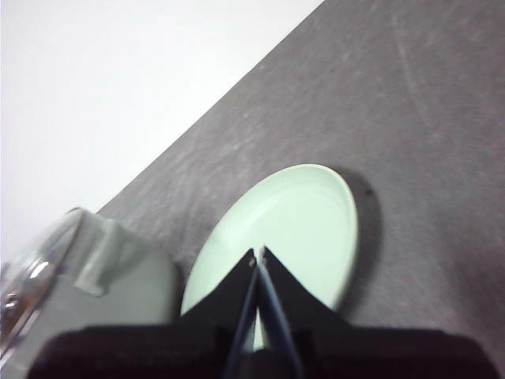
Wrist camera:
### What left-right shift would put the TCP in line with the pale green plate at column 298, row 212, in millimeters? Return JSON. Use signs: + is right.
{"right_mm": 38}

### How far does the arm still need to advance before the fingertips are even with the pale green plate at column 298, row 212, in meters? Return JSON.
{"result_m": 0.191}

